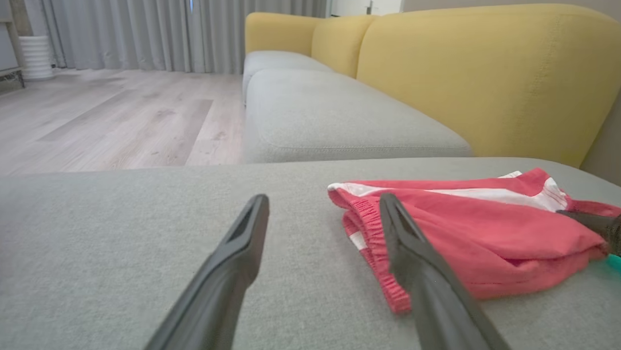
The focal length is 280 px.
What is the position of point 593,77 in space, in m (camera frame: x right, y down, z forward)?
(0.656, -0.227, 0.597)

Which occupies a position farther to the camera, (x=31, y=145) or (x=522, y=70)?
(x=31, y=145)

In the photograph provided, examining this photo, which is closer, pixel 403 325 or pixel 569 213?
pixel 403 325

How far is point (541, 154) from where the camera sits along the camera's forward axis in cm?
66.9

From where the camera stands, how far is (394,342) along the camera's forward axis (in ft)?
0.563

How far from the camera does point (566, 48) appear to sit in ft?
1.853

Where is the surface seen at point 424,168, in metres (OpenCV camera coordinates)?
(0.176, -0.010, 0.422)

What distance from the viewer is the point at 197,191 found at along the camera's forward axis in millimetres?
318

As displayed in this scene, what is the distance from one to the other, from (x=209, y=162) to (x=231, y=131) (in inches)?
16.71

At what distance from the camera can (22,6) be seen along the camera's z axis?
2.288 metres

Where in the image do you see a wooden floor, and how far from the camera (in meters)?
[99, 116], 1.697 meters

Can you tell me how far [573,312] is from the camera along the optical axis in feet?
0.640

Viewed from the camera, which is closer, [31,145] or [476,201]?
[476,201]

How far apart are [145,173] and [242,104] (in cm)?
192.6

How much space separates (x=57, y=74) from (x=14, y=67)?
0.660 m

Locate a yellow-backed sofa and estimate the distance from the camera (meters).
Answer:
[488, 70], 0.706 meters

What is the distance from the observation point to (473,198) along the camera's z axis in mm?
273

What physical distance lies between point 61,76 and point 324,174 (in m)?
3.447

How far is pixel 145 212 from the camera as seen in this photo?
276mm

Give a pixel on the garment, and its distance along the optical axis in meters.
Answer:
(483, 230), 0.243 meters
